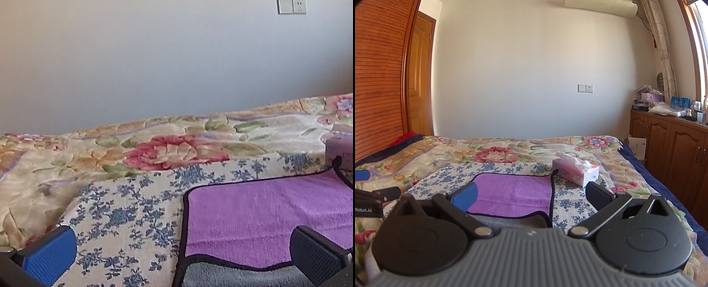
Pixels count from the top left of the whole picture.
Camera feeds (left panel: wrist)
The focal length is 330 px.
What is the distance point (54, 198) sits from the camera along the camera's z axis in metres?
0.662

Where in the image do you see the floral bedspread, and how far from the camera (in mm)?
(4,168), 776 mm

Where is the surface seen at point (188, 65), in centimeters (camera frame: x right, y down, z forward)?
(6.3, -43.1, 180.4)

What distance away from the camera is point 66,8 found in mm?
1691

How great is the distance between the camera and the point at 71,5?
168.5 centimetres

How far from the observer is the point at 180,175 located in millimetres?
671

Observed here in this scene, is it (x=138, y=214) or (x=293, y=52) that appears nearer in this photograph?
(x=138, y=214)

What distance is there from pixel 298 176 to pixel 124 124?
691mm

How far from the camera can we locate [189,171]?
0.680 meters

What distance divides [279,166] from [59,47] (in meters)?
1.533

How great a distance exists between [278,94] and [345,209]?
1.499 metres

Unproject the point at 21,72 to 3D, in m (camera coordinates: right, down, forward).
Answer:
(-0.918, -0.422, 1.796)

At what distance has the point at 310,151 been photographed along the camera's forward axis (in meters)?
0.694

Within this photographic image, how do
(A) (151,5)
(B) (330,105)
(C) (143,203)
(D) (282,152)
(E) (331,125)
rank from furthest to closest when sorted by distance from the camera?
1. (A) (151,5)
2. (B) (330,105)
3. (E) (331,125)
4. (D) (282,152)
5. (C) (143,203)

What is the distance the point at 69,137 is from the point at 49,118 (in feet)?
3.020

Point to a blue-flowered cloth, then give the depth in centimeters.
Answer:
(129, 217), 52.2 centimeters

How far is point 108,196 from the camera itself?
61.0 centimetres

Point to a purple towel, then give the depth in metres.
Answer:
(276,217), 0.456 metres

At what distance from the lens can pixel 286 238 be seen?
0.402 metres
